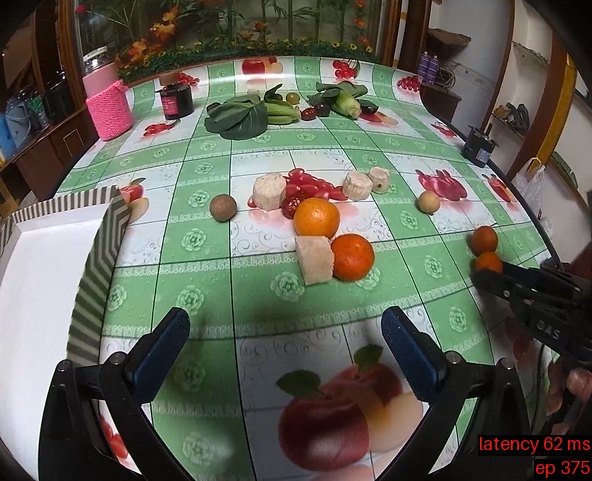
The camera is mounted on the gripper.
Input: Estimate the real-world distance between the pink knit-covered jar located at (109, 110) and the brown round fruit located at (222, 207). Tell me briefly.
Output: About 0.34 meters.
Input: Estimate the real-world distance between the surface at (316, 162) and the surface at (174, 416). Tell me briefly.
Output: About 0.26 meters, straight-line.
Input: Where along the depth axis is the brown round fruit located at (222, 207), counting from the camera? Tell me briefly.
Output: The brown round fruit located at (222, 207) sits about 0.17 meters away.
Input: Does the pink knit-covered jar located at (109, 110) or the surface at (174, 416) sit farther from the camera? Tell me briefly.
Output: That would be the pink knit-covered jar located at (109, 110).
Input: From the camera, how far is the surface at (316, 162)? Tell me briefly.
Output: I'd say 0.24 meters.
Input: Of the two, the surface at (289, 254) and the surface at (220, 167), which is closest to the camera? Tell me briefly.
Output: The surface at (289, 254).
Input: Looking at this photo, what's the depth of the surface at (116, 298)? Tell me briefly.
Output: Looks like 0.14 meters.
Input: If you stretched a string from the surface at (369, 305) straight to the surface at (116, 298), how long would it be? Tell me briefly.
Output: It comes to 0.19 meters.
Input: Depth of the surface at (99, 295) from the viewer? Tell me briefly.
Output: Roughly 0.12 meters from the viewpoint.
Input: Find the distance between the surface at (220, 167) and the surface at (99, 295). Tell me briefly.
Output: They're about 0.17 meters apart.
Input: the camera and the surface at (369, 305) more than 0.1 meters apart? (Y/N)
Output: Y.
